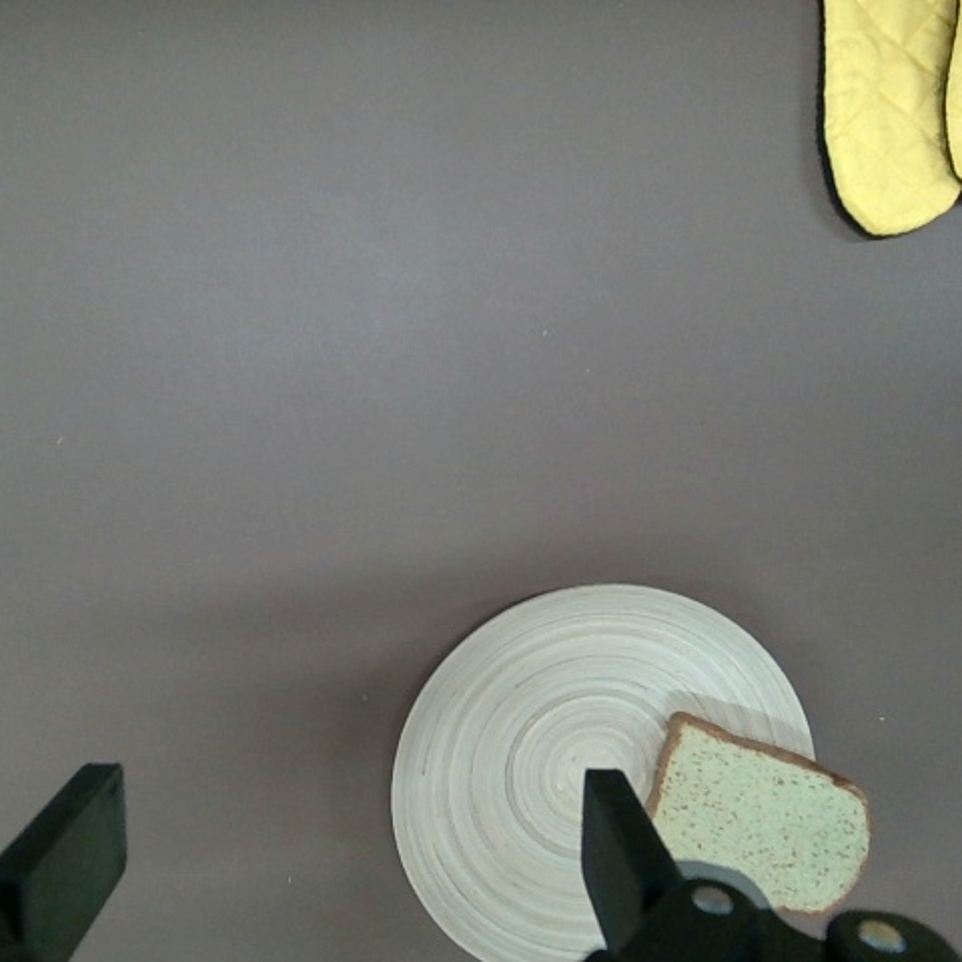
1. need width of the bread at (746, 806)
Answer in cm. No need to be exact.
9
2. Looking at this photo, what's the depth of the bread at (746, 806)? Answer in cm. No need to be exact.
53
